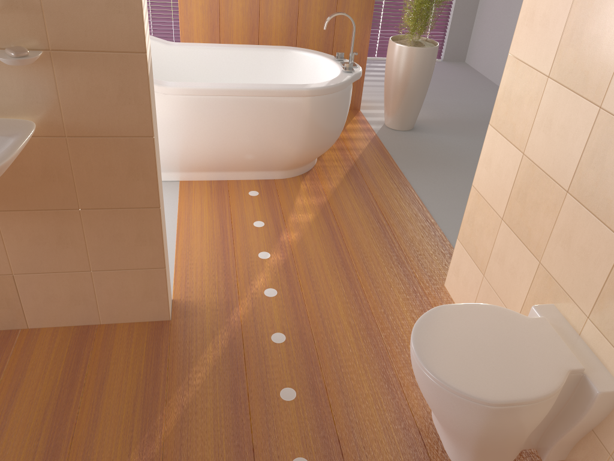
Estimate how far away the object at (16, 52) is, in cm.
147.8
